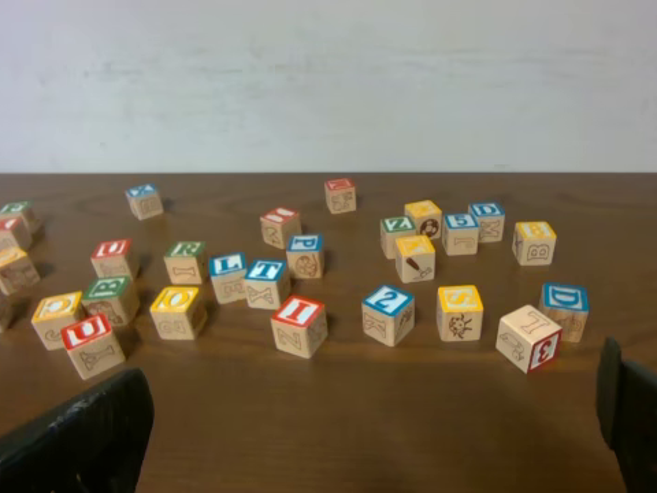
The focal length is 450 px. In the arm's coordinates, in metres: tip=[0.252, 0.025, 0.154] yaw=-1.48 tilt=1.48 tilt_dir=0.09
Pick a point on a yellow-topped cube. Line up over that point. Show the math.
Yellow-topped cube: pixel (460, 303)
Going straight down, the gripper lands: below the image
Gap right in the image: about 0.059 m
Gap up in the image: about 0.198 m
Image right, in the arm's axes = (cos(yaw), sin(yaw)) = (cos(-1.48), sin(-1.48)) = (0.091, -0.996)
Image up, in the arm's axes = (-sin(yaw), cos(yaw)) = (0.996, 0.091)
Move = gap right * image right + gap up * image up = 0.059 * (0.091, -0.996) + 0.198 * (0.996, 0.091) = (0.203, -0.041) m
New position = tip + move = (0.252, 0.025) + (0.203, -0.041) = (0.455, -0.016) m
Distance to move = sqrt(0.203^2 + (-0.041)^2) = 0.207 m
Lined up before moving (within 0.02 m)? 0.207 >= 0.02, so no
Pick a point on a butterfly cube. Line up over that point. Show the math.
Butterfly cube: pixel (299, 322)
Going straight down, the gripper lands: below the image
Gap right in the image: about -0.058 m
Gap up in the image: about 0.183 m
Image right, in the arm's axes = (cos(yaw), sin(yaw)) = (cos(-1.48), sin(-1.48)) = (0.091, -0.996)
Image up, in the arm's axes = (-sin(yaw), cos(yaw)) = (0.996, 0.091)
Move = gap right * image right + gap up * image up = -0.058 * (0.091, -0.996) + 0.183 * (0.996, 0.091) = (0.177, 0.074) m
New position = tip + move = (0.252, 0.025) + (0.177, 0.074) = (0.429, 0.099) m
Distance to move = sqrt(0.177^2 + 0.074^2) = 0.192 m
Lined up before moving (within 0.02 m)? 0.192 >= 0.02, so no
